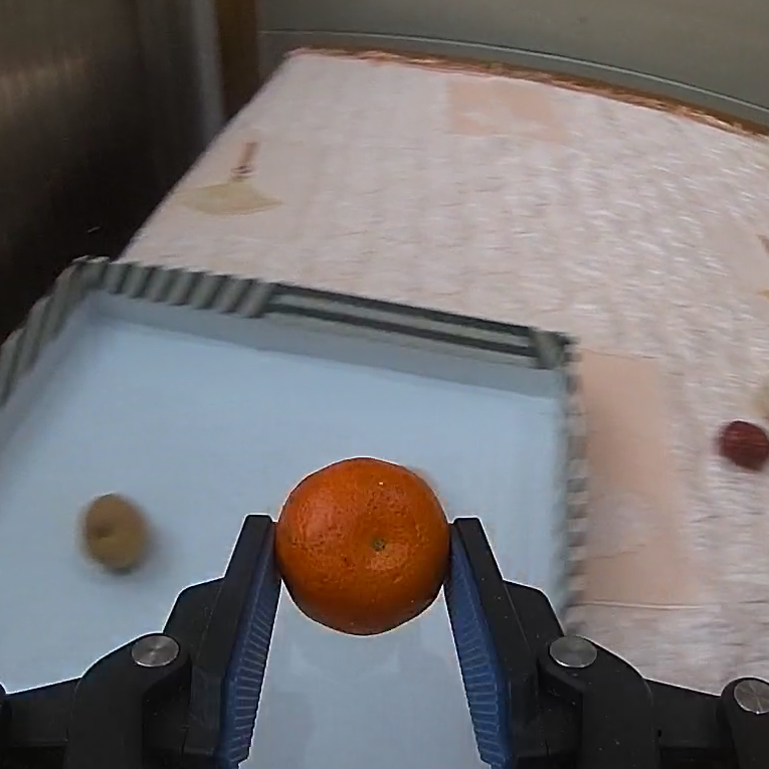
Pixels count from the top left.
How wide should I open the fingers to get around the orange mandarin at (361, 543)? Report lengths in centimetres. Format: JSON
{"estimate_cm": 3.1}
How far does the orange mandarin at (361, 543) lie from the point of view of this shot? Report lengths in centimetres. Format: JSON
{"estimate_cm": 10.4}
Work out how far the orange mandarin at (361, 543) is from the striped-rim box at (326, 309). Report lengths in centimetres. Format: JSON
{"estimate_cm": 16.2}
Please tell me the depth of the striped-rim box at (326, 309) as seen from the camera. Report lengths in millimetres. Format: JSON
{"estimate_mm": 254}
